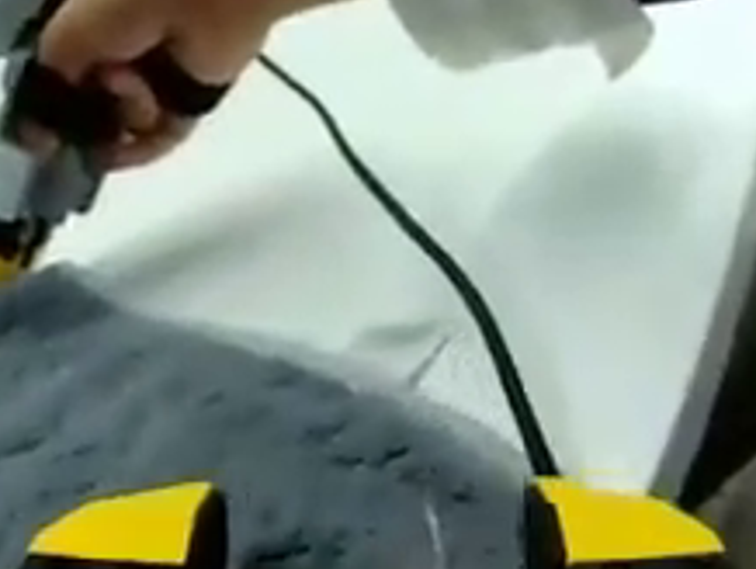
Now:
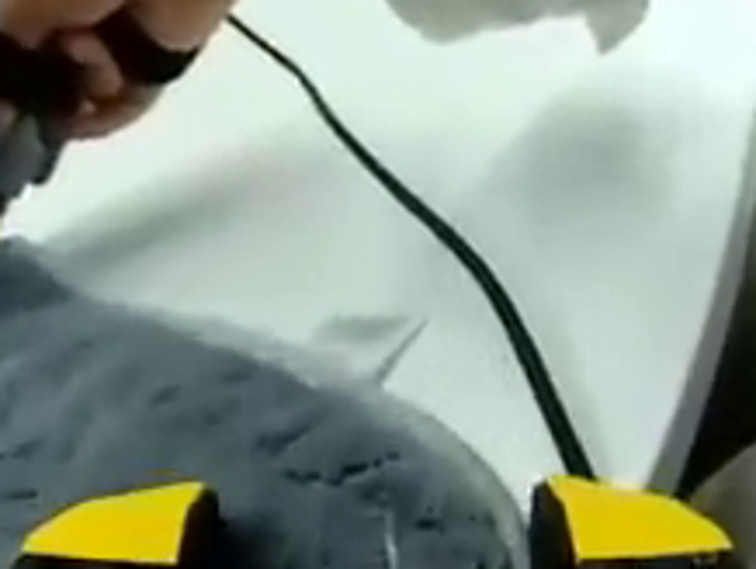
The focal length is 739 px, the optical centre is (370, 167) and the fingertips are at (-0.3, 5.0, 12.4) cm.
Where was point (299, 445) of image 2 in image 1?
[343, 437]
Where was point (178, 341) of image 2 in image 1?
[225, 351]
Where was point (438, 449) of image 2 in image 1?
[472, 441]
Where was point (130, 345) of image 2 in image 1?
[177, 356]
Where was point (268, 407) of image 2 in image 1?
[313, 405]
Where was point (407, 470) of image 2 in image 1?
[444, 454]
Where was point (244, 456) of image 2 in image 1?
[292, 444]
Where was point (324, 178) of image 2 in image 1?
[343, 210]
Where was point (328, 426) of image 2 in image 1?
[365, 423]
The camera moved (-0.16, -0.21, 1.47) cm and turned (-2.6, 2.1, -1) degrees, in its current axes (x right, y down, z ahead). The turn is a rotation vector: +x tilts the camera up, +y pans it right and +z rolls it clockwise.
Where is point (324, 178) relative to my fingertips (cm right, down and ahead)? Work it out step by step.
Match in image 1: (343, 210)
Lens distortion: small
Without the rotation = (343, 210) rotated by (2.6, -2.1, 1) degrees = (315, 176)
Parallax in x = 315 − 324 = -9 px, too small to triangulate
Depth ≈ 29.6 cm
Right of the camera = (x − centre x) × depth / focal length = (324 − 370) × 29.6 / 739 = -1.8 cm
Down from the camera = (y − centre y) × depth / focal length = (178 − 167) × 29.6 / 739 = 0.4 cm
Offset = (right, down, depth) − fingertips = (-1.8, 0.4, 29.6) − (-0.3, 5.0, 12.4) = (-1.5, -4.6, 17.2) cm
Between the fingers? no
